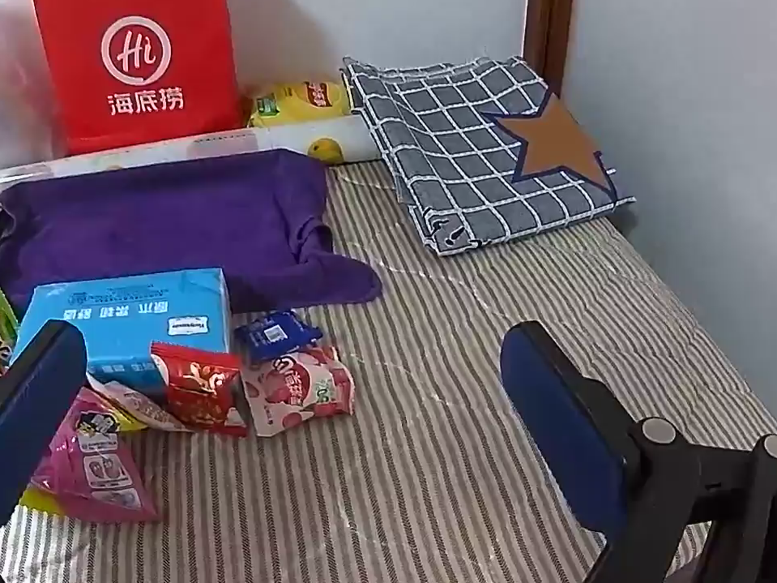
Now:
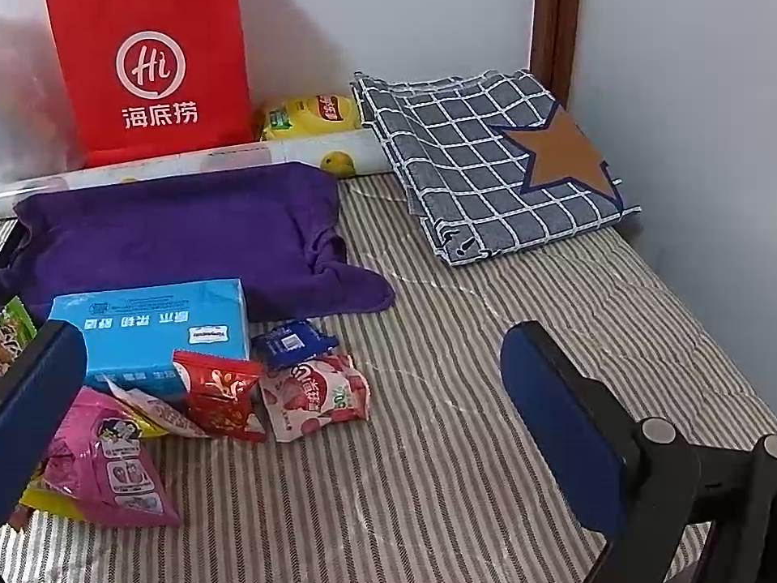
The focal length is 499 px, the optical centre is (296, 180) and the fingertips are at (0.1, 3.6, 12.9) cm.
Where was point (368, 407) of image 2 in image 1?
[352, 401]
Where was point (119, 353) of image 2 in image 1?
[98, 345]
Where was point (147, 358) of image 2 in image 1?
[126, 350]
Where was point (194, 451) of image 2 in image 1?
[173, 445]
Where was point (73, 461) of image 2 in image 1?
[49, 455]
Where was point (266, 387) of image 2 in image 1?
[247, 380]
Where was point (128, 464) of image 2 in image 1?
[105, 458]
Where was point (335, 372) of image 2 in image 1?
[319, 365]
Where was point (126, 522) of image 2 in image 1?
[105, 517]
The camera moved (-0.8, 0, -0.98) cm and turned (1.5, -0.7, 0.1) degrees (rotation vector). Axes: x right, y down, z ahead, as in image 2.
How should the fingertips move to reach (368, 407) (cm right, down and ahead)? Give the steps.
Match in image 1: (352, 401)
Lens distortion: too large to triangulate
Depth ≈ 31.9 cm
Right of the camera ≈ 5.0 cm
Down from the camera ≈ 15.8 cm
Offset = (right, down, depth) − fingertips = (5.0, 15.8, 31.9) − (0.1, 3.6, 12.9) = (4.9, 12.2, 19.0) cm
Would closing now pinch that exact spot? no
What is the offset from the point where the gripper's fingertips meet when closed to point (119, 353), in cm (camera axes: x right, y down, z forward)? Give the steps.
Match in image 1: (98, 345)
Lens distortion: too large to triangulate
Depth ≈ 30.7 cm
Right of the camera ≈ -11.9 cm
Down from the camera ≈ 11.7 cm
Offset = (right, down, depth) − fingertips = (-11.9, 11.7, 30.7) − (0.1, 3.6, 12.9) = (-12.0, 8.1, 17.8) cm
Would closing now pinch that exact spot? no
